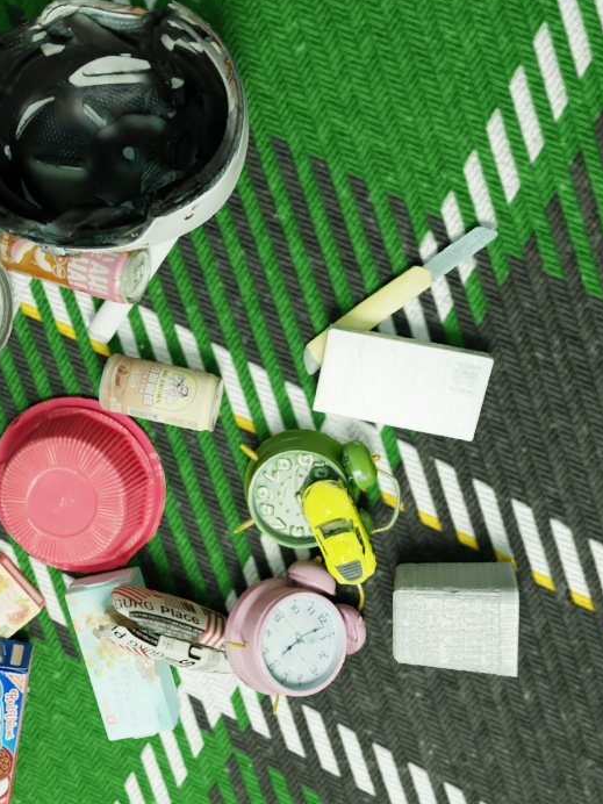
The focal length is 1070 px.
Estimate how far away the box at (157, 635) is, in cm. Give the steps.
Opposite edges: (100, 626), (232, 670)
Actual size ≈ 14.1 cm
Apparent size = √((232 − 100)² + (670 − 626)²) = 139 px
Distance = focal length × actual size ÷ apparent size = 1070 × 14.1 ÷ 139 = 108.5 cm
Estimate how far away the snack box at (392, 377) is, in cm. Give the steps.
Opposite edges: (319, 368), (484, 400)
Actual size ≈ 16.2 cm
Apparent size = √((484 − 319)² + (400 − 368)²) = 168 px
Distance = focal length × actual size ÷ apparent size = 1070 × 16.2 ÷ 168 = 103.2 cm
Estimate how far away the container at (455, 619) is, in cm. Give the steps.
Opposite edges: (392, 619), (519, 619)
Actual size ≈ 12.4 cm
Apparent size = 519 − 392 = 127 px
Distance = focal length × actual size ÷ apparent size = 1070 × 12.4 ÷ 127 = 104.5 cm
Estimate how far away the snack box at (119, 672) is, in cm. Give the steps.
Opposite edges: (98, 574), (149, 736)
Actual size ≈ 18.0 cm
Apparent size = √((149 − 98)² + (736 − 574)²) = 170 px
Distance = focal length × actual size ÷ apparent size = 1070 × 18.0 ÷ 170 = 113.3 cm
